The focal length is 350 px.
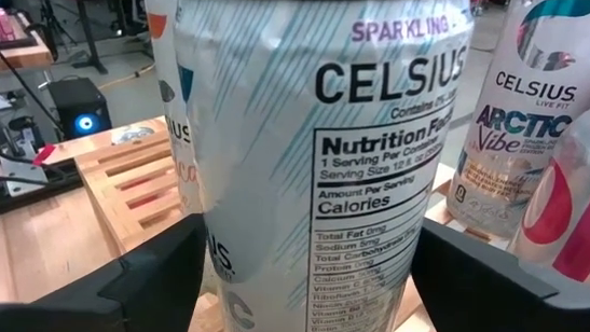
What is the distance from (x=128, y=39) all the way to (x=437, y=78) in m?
5.50

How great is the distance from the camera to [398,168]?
66 millimetres

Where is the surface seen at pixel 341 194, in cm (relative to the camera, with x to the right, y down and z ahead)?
(0.9, 0.5, 6.6)

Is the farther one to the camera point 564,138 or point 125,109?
point 125,109

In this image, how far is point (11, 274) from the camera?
39.7cm

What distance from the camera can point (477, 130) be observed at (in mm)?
214

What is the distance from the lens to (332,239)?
7.1cm

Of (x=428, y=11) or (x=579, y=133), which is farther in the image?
(x=579, y=133)

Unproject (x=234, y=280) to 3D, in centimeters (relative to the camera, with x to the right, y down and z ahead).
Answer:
(-1.5, 2.8, 8.4)

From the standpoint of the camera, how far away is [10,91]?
266.5cm

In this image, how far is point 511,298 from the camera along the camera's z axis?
6.5cm

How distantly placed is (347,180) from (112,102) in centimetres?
348.4

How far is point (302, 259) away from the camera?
0.07m

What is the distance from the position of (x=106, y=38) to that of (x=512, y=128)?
5.32m

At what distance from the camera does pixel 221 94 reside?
0.06 m

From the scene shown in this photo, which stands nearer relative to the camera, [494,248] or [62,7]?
[494,248]

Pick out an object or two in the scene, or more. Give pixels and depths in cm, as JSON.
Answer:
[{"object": "Arctic Vibe can", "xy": [525, 123], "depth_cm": 19.0}]

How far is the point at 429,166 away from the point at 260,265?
0.04m
